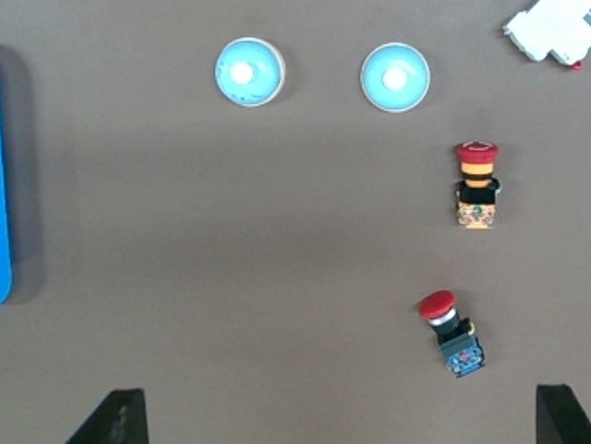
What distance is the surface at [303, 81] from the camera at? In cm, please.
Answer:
62.3cm.
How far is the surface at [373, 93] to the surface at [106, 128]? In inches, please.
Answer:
10.6in.
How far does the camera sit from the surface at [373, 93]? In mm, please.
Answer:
583mm.
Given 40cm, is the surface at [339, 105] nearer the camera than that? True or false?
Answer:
False.
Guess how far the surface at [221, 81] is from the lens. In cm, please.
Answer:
60.4cm.
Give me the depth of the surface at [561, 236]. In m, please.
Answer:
0.616m.
